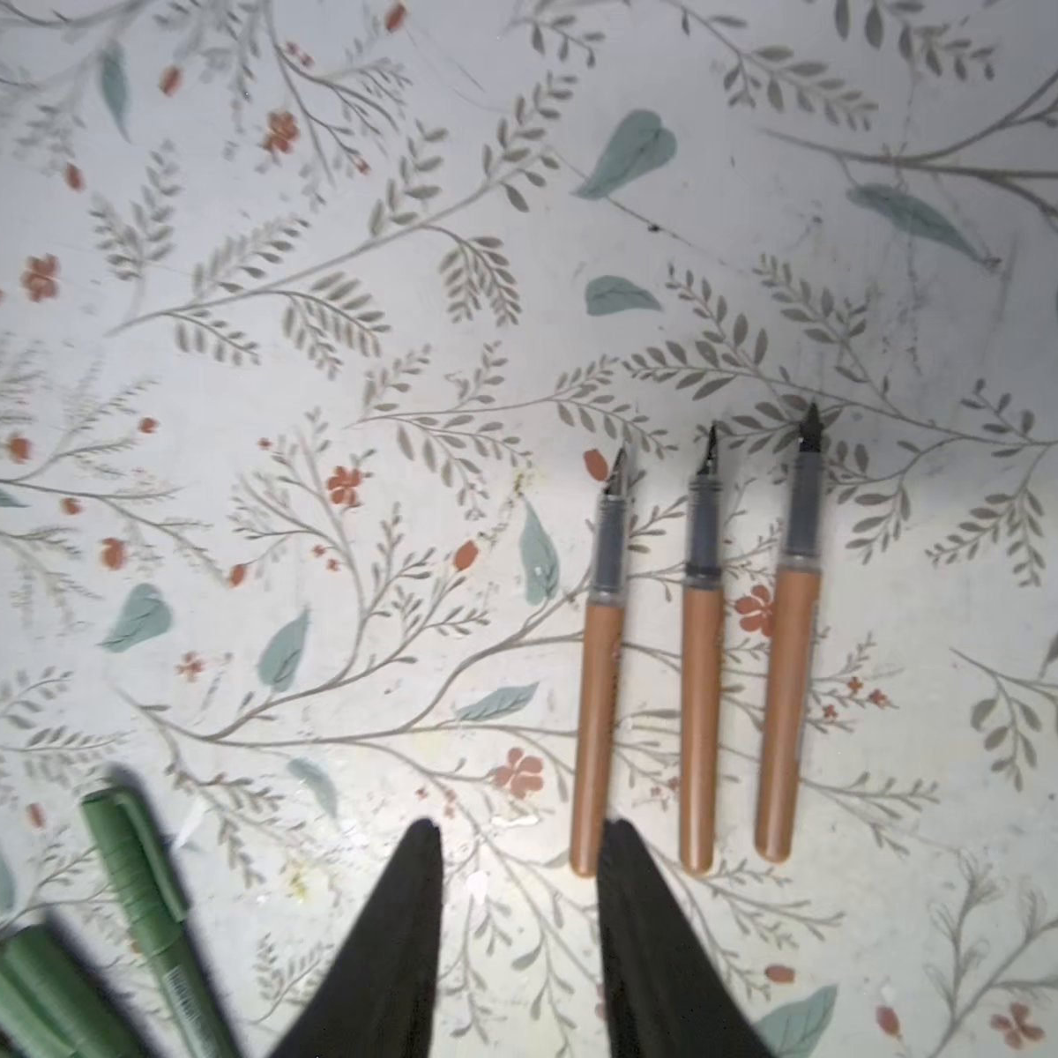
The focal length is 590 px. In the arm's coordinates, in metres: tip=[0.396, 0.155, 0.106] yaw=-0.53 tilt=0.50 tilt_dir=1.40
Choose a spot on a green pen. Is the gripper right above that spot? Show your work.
Green pen: at (115, 813)
Spot straight below the gripper: (585, 700)
Gap right in the image: about -0.170 m
Gap up in the image: about -0.050 m
Image right, in the arm's axes = (cos(yaw), sin(yaw)) = (cos(-0.53), sin(-0.53)) = (0.863, -0.506)
Image up, in the arm's axes = (-sin(yaw), cos(yaw)) = (0.506, 0.863)
Move = gap right * image right + gap up * image up = -0.170 * (0.863, -0.506) + (-0.050) * (0.506, 0.863) = (-0.172, 0.043) m
Goal = tip + move = (0.396, 0.155) + (-0.172, 0.043) = (0.224, 0.198) m
Length of the move = sqrt((-0.172)^2 + 0.043^2) = 0.177 m
Lined up (within 0.02 m)? 0.177 >= 0.02, so no
